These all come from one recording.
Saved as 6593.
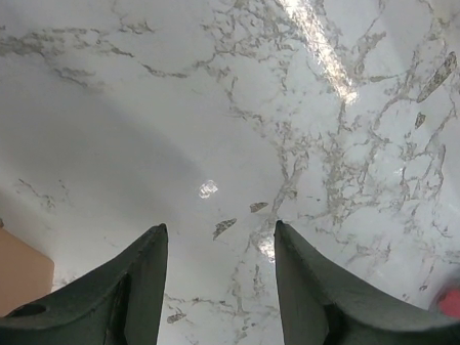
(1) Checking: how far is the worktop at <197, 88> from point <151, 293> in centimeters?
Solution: As the crow flies, the worktop at <197, 88> to point <151, 293> is 9cm.
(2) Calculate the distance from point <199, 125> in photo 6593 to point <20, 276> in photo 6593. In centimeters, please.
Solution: The distance from point <199, 125> in photo 6593 to point <20, 276> in photo 6593 is 10cm.
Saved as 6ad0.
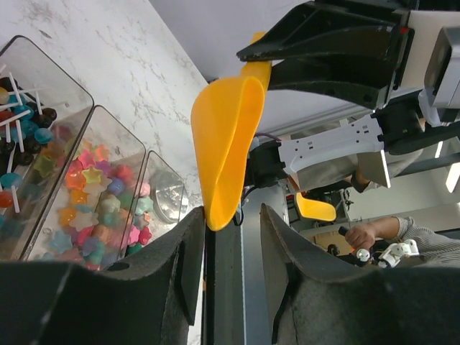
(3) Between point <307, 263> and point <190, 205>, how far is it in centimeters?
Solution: The estimated distance from point <307, 263> to point <190, 205> is 45cm.
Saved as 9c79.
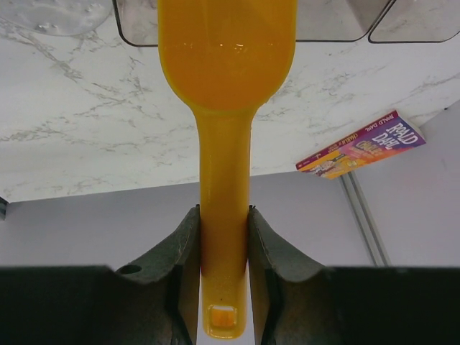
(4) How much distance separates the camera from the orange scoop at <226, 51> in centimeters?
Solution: The orange scoop at <226, 51> is at a depth of 10cm.
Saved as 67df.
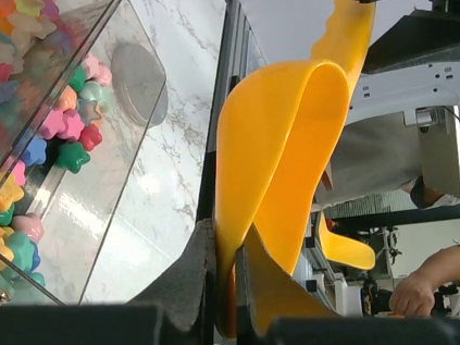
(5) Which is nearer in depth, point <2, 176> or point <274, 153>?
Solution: Of point <274, 153> and point <2, 176>, the one nearer the lens is point <274, 153>.
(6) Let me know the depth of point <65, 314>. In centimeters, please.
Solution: The depth of point <65, 314> is 3cm.
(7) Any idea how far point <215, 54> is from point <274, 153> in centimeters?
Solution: The distance from point <215, 54> to point <274, 153> is 58cm.
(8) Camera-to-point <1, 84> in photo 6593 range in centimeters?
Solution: The camera sees point <1, 84> in photo 6593 at a depth of 14cm.
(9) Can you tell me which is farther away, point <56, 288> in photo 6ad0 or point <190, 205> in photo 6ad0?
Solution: Checking point <56, 288> in photo 6ad0 against point <190, 205> in photo 6ad0, the farther from the camera turns out to be point <190, 205> in photo 6ad0.
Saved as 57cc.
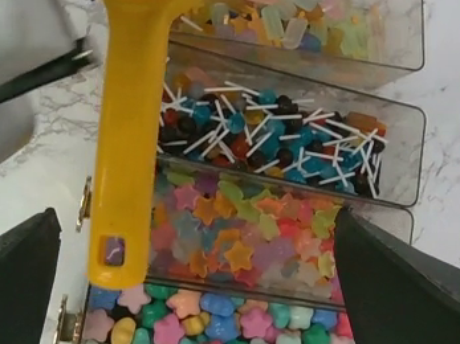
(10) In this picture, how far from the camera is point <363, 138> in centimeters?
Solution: Point <363, 138> has a depth from the camera of 43cm.
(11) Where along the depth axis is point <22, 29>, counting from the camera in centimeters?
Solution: The photo places point <22, 29> at a depth of 7cm.
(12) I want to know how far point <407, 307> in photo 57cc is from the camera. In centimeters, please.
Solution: Measured from the camera, point <407, 307> in photo 57cc is 10cm away.
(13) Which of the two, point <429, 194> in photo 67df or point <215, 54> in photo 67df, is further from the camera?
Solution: As for point <429, 194> in photo 67df and point <215, 54> in photo 67df, the farther away is point <429, 194> in photo 67df.
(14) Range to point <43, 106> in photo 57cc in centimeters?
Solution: The distance between the camera and point <43, 106> in photo 57cc comes out to 38cm.
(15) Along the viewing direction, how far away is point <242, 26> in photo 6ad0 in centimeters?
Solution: By my estimate, point <242, 26> in photo 6ad0 is 67cm from the camera.
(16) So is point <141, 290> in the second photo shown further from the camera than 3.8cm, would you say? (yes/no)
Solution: Yes.
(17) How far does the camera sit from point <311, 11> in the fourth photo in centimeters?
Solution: Point <311, 11> in the fourth photo appears at a camera distance of 86cm.
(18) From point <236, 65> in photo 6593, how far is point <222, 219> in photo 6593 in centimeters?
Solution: Point <236, 65> in photo 6593 and point <222, 219> in photo 6593 sit about 8cm from each other.
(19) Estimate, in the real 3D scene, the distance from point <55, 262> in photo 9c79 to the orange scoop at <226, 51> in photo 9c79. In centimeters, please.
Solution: The Euclidean distance from point <55, 262> in photo 9c79 to the orange scoop at <226, 51> in photo 9c79 measures 53cm.
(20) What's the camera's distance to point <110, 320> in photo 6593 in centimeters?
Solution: Along the camera's viewing axis, point <110, 320> in photo 6593 is 7cm out.
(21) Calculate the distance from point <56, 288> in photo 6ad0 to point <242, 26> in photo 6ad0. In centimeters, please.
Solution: The 3D distance between point <56, 288> in photo 6ad0 and point <242, 26> in photo 6ad0 comes to 74cm.
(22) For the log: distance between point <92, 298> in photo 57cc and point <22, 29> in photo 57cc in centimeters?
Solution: The actual distance between point <92, 298> in photo 57cc and point <22, 29> in photo 57cc is close to 32cm.
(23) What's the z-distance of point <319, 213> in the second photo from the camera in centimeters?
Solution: The z-distance from the camera to point <319, 213> in the second photo is 349cm.
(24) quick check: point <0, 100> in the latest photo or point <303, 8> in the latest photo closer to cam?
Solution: Weighing point <0, 100> in the latest photo against point <303, 8> in the latest photo for camera distance, the nearer is point <0, 100> in the latest photo.
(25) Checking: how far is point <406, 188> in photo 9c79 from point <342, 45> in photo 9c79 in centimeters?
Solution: Point <406, 188> in photo 9c79 and point <342, 45> in photo 9c79 are 40cm apart.
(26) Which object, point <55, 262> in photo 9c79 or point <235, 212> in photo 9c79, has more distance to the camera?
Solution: Comparing how far point <55, 262> in photo 9c79 and point <235, 212> in photo 9c79 are from the camera, the farther is point <55, 262> in photo 9c79.
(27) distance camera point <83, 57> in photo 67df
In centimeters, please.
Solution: Seen from the camera, point <83, 57> in photo 67df lies at a depth of 27cm.
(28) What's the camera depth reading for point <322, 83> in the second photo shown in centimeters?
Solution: The distance from the camera to point <322, 83> in the second photo shown is 25cm.
